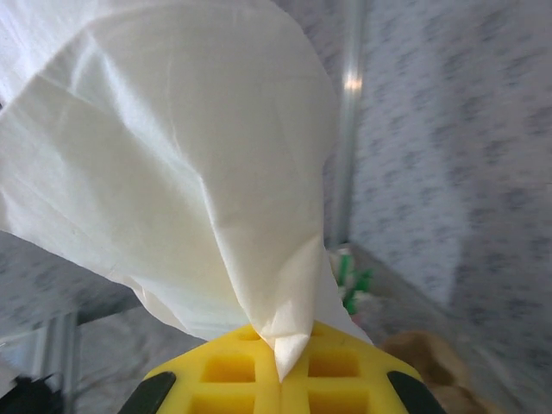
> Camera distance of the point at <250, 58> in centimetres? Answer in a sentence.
The range from the camera to the point at <250, 58> is 6.7 centimetres.
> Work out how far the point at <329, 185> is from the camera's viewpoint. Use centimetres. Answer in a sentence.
The point at <329, 185> is at a depth of 95.4 centimetres.
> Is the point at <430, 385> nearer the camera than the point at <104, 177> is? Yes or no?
No
